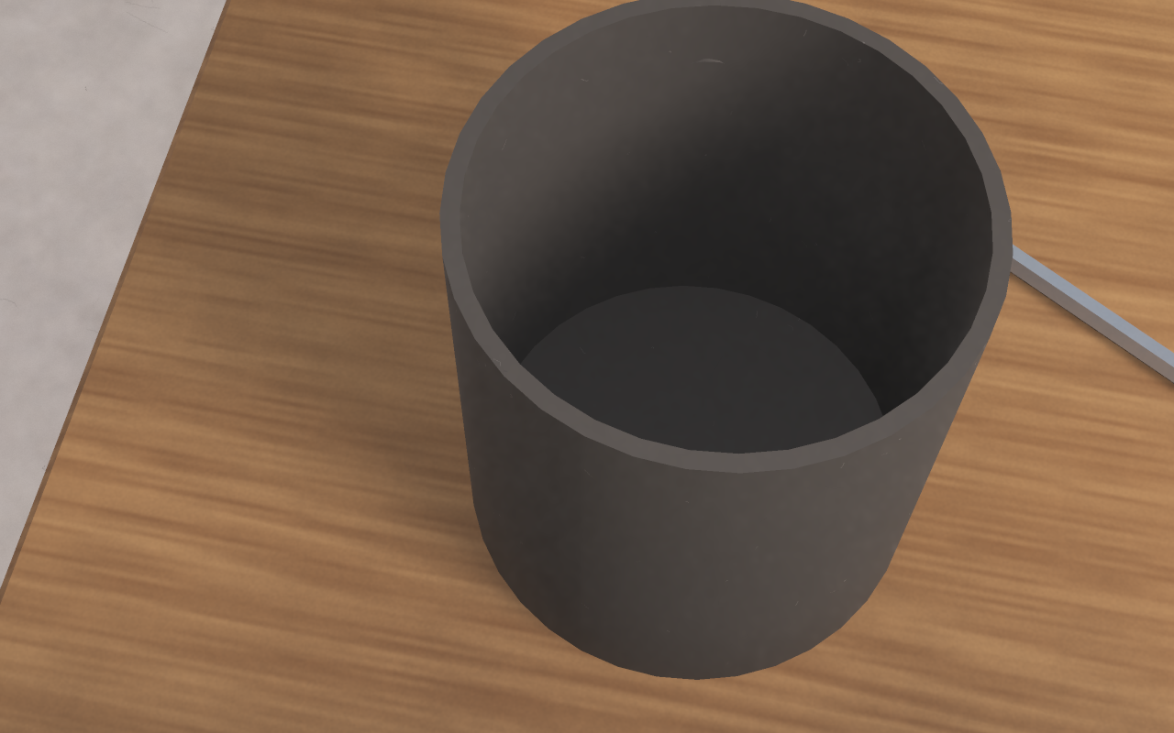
Given 20 cm, is the mug at [713, 314] nearer the camera than that?
[A] Yes [B] No
B
In this photo, does the surface at [483, 308] lie less than 10 cm from the point the shot was taken from?
[A] Yes [B] No
B
Next, the distance between the mug at [713, 314] and the surface at [703, 107].
[A] 3 cm [B] 6 cm [C] 2 cm [D] 1 cm
B
I'd like the distance from the camera to the surface at [703, 107].
[A] 16 cm [B] 30 cm
B
The surface at [924, 179] to the surface at [483, 308], how far?
[A] 5 cm [B] 8 cm
B
In this picture, how far from the camera is the surface at [504, 341]?
[A] 50 cm [B] 33 cm
B
In this photo, does the surface at [201, 414] lie less than 19 cm from the point the shot was taken from?
[A] Yes [B] No
B
